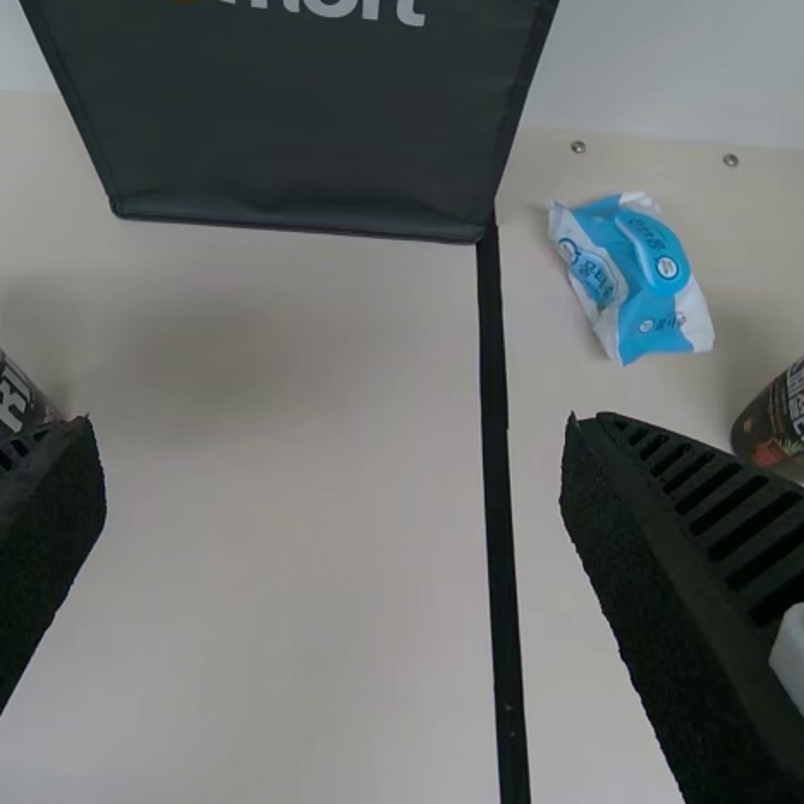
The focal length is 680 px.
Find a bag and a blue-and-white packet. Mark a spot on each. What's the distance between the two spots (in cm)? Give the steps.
Bag: at (351, 107), depth ≈ 42.8 cm
Blue-and-white packet: at (633, 280), depth ≈ 46.5 cm
Gap in the image plane ≈ 21.9 cm
Depth gap = 46.5 − 42.8 = 3.7 cm
Straight-line distance = √(gap in the image plane² + depth gap²) = √(21.9² + 3.7²) = 22.2 cm
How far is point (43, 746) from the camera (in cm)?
37.1
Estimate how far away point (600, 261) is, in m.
0.491
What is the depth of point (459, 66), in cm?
39.9
